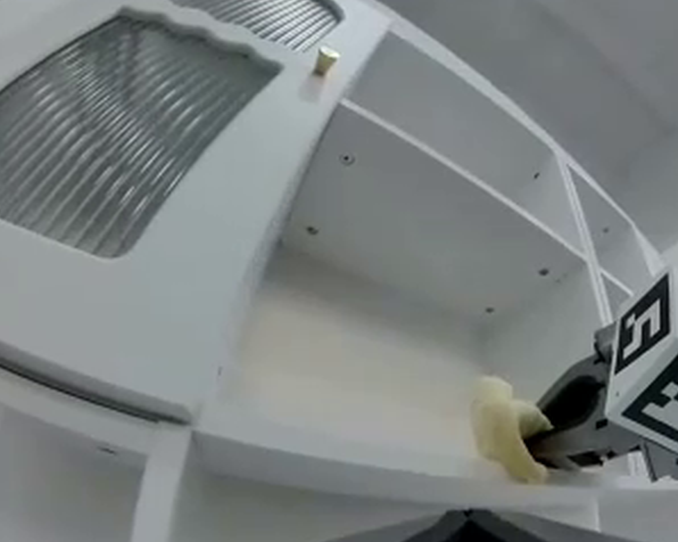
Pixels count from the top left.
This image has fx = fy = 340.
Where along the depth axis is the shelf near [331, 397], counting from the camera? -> 17.2 inches
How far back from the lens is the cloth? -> 8.7 inches
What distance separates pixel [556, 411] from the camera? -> 9.1 inches
